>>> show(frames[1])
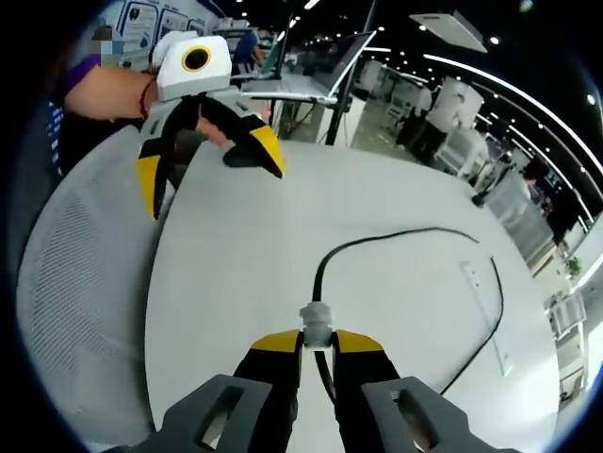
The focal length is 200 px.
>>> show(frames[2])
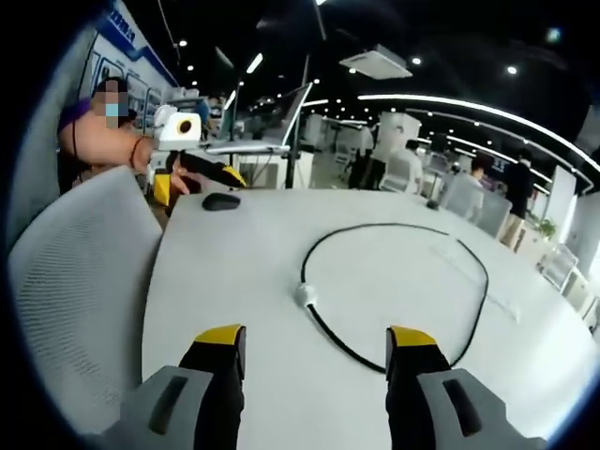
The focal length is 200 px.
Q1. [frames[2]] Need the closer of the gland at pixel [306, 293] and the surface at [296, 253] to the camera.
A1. The gland at pixel [306, 293]

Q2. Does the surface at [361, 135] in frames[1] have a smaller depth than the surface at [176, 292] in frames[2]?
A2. No

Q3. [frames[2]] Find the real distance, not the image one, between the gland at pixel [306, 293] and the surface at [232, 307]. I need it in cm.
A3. 9.1 cm

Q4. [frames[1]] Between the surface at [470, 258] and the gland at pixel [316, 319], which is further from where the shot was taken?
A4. The surface at [470, 258]

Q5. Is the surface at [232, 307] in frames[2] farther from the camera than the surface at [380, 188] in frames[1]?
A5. No

